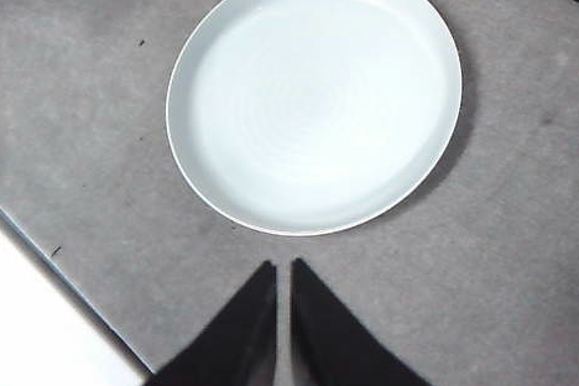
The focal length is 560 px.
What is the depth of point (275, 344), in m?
0.115
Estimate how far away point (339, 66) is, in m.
0.362
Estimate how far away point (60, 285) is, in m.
0.363
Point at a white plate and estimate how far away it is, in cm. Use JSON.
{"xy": [313, 97], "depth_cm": 35.9}
